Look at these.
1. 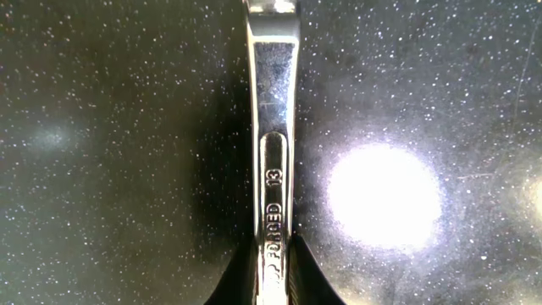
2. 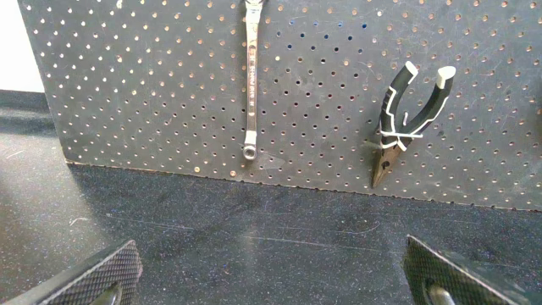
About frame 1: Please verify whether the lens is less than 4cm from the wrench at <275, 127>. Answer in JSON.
{"value": false}
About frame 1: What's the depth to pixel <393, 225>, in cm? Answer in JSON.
{"value_cm": 9.8}
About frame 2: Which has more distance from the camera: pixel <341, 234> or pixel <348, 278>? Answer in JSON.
{"value": "pixel <341, 234>"}
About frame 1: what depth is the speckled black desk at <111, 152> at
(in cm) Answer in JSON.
{"value_cm": 9.2}
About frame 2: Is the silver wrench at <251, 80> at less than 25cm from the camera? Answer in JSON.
{"value": false}
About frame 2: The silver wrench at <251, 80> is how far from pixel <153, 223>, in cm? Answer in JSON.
{"value_cm": 20.0}
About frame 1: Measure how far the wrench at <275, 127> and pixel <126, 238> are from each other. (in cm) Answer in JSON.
{"value_cm": 6.7}
